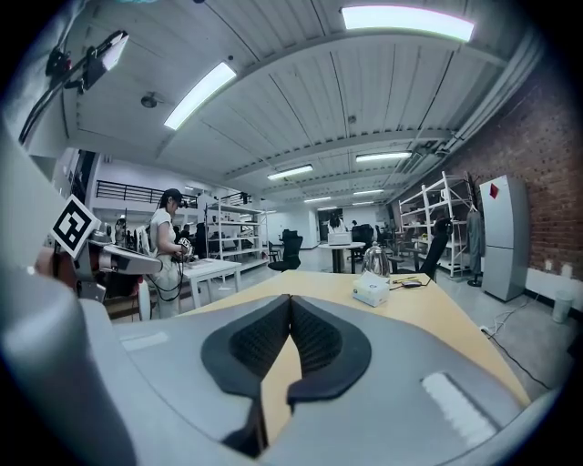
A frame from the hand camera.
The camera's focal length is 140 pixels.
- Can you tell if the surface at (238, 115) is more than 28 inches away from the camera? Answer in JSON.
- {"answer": true}
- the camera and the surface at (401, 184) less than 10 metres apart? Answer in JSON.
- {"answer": true}
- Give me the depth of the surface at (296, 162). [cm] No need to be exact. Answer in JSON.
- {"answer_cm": 331}
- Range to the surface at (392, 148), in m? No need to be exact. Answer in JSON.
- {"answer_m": 2.51}
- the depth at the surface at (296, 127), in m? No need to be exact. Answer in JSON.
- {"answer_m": 2.07}
